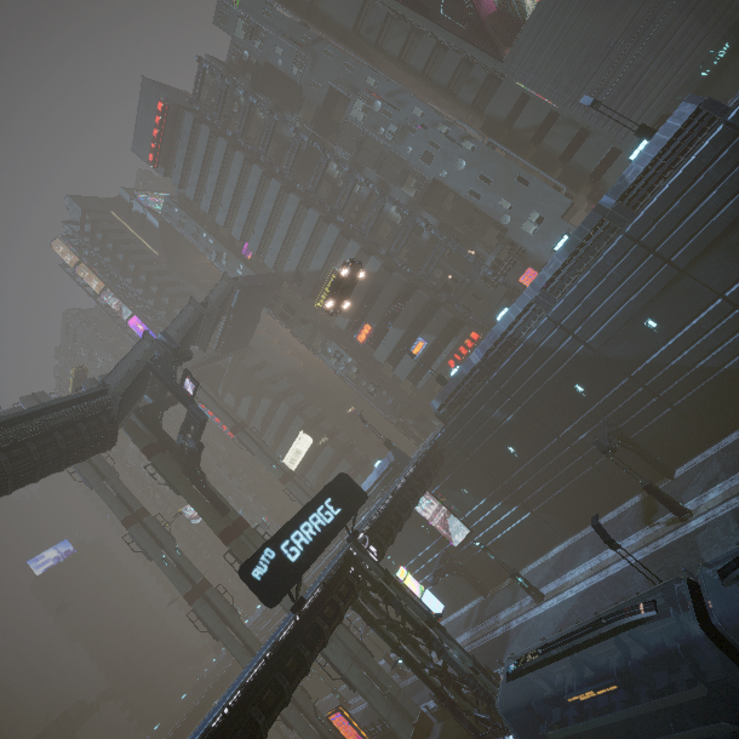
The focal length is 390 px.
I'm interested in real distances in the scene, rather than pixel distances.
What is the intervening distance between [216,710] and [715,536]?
73.9 ft

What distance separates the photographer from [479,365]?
1127 inches

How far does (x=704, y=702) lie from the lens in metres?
11.6

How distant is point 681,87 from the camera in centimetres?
2711

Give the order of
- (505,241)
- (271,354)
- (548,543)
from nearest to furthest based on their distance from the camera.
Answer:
(548,543), (505,241), (271,354)

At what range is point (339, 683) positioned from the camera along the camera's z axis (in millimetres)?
49018

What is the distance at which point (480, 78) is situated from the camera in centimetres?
3501

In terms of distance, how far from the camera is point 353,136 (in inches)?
1602

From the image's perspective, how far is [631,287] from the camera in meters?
22.5

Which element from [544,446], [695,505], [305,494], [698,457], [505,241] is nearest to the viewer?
[695,505]

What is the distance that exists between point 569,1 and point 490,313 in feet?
76.8

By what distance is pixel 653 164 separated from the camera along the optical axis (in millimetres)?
21013

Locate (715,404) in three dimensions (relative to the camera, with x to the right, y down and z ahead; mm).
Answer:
(19781, 1976, 22448)

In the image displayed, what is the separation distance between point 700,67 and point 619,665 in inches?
1411

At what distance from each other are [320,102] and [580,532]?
46.9m

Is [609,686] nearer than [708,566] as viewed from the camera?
Yes

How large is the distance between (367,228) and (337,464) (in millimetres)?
32615

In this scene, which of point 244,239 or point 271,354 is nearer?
point 244,239

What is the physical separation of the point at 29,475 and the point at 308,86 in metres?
43.1

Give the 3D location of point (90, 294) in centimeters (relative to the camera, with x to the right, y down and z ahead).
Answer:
(-4928, -1314, 6774)

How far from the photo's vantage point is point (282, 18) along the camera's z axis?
1594 inches

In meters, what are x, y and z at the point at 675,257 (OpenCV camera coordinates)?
(16.57, -6.07, 21.23)

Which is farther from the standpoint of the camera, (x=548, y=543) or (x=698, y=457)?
(x=548, y=543)
